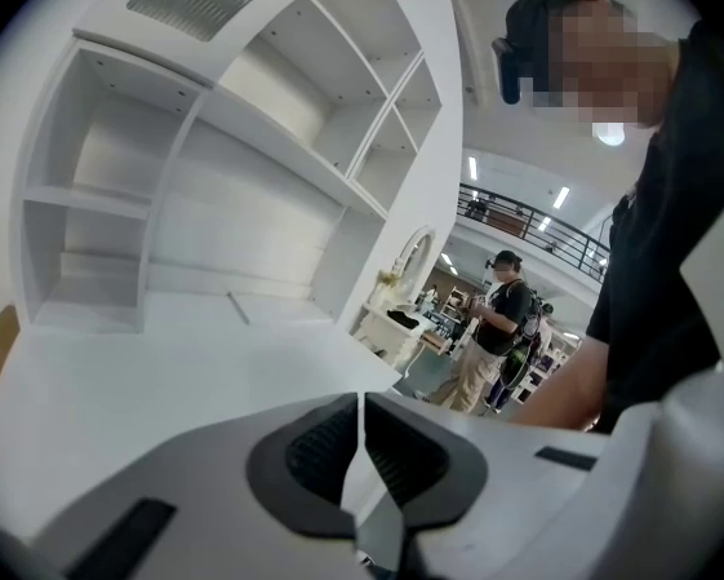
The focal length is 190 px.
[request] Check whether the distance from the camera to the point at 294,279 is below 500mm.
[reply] Nope.
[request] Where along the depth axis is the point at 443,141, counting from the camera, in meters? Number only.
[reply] 1.265
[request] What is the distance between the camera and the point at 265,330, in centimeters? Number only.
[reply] 56.1
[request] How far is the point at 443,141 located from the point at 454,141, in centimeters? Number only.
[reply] 27.6
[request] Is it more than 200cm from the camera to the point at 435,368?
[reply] Yep.
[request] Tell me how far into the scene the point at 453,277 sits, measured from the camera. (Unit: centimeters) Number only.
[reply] 576.6
